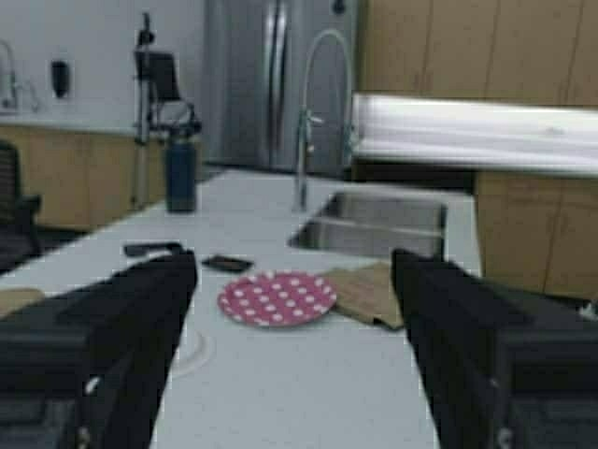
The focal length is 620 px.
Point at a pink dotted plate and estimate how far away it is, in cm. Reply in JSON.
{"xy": [276, 299], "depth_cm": 110.2}
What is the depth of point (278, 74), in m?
3.322
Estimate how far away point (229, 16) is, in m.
3.318
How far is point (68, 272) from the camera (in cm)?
122.5
